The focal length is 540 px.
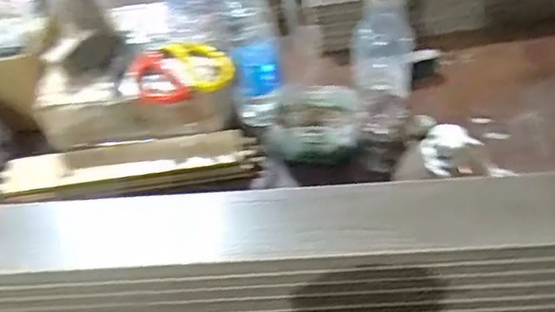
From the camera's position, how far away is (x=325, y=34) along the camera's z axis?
82.2cm

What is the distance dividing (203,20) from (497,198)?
0.41 metres

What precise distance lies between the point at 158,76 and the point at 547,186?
444mm

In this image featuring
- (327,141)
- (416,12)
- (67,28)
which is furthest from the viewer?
(416,12)

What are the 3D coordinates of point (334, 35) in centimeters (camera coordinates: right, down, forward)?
(8.5, -18.0, 81.7)

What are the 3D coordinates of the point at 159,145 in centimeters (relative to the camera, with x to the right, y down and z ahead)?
(-14.5, -1.2, 67.8)

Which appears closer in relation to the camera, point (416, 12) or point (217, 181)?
point (217, 181)

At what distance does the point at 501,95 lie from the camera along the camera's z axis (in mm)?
699

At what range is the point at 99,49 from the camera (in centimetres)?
70.2

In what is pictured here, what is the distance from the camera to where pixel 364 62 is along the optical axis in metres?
0.65

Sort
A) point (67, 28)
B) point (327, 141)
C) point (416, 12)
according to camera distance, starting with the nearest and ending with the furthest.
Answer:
point (327, 141), point (67, 28), point (416, 12)

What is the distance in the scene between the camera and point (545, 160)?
2.289 ft

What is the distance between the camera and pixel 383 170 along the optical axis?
65.8 cm

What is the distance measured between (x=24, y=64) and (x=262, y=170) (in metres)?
0.34

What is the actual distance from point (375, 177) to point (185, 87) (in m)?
0.26

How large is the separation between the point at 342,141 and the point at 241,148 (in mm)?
127

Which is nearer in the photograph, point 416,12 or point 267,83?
point 267,83

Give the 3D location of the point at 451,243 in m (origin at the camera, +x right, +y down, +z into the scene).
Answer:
(0.158, 0.079, 0.486)

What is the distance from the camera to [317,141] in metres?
0.64

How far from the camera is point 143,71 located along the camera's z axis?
2.177 feet

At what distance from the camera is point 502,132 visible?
27.30 inches

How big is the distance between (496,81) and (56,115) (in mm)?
561
